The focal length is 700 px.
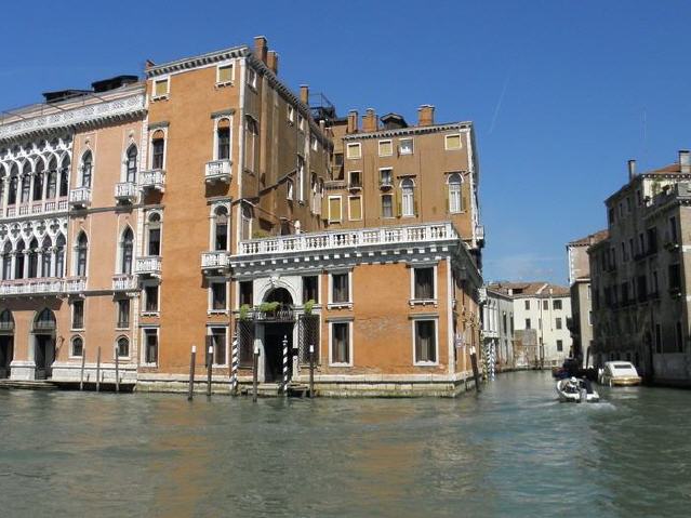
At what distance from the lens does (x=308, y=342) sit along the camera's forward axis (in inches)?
1115

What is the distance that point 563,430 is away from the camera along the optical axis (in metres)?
17.8

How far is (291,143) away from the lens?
3672cm

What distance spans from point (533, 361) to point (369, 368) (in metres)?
50.4

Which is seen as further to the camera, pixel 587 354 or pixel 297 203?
pixel 587 354

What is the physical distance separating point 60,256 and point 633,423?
27.9m

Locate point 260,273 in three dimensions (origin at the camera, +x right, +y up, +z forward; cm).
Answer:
(-365, -60, 2986)

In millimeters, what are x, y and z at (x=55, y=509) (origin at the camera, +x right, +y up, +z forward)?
(-4023, -3483, 9708)

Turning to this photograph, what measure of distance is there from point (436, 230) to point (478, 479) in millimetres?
15878

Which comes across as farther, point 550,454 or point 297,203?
point 297,203

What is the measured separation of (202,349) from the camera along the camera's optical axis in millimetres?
30464

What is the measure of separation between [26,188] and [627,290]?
3555 centimetres

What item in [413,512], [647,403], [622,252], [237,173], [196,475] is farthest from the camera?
[622,252]

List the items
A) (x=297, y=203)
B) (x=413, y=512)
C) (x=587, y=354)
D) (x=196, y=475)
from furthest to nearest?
(x=587, y=354), (x=297, y=203), (x=196, y=475), (x=413, y=512)

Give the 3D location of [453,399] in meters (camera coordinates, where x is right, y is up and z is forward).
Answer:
(3.97, -5.16, 25.68)

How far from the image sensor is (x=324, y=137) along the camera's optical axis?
42.7 meters

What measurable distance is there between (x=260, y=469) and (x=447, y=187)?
86.2 ft

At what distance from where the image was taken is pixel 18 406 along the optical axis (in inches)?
1005

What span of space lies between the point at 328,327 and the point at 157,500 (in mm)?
17957

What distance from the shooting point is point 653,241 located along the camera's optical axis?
3839cm

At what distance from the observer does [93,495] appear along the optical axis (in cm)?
1054

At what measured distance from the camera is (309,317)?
28280mm
